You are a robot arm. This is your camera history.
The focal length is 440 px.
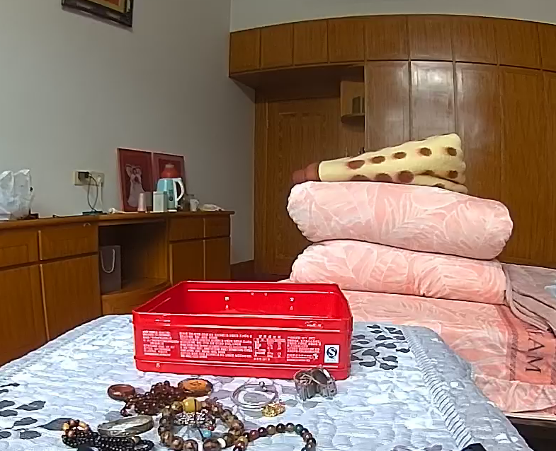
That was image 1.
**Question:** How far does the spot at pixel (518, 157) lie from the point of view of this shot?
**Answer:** 10.6 feet

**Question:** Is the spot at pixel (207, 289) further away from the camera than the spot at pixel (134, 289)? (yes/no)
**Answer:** no

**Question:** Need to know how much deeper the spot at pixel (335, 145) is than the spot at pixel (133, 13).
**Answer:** 4.7 feet

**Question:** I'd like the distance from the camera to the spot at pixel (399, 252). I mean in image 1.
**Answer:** 3.9 feet

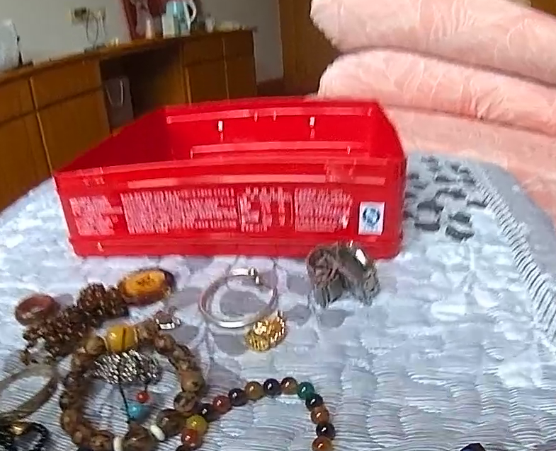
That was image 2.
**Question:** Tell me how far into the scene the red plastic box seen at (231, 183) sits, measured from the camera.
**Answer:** 0.9 feet

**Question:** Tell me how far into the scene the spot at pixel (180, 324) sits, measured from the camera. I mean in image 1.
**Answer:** 1.5 feet

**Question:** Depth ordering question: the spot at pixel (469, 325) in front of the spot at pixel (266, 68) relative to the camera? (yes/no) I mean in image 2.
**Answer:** yes

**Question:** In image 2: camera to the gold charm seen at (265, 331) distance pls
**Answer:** 0.7 feet

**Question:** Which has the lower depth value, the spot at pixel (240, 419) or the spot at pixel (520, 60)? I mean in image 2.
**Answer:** the spot at pixel (240, 419)

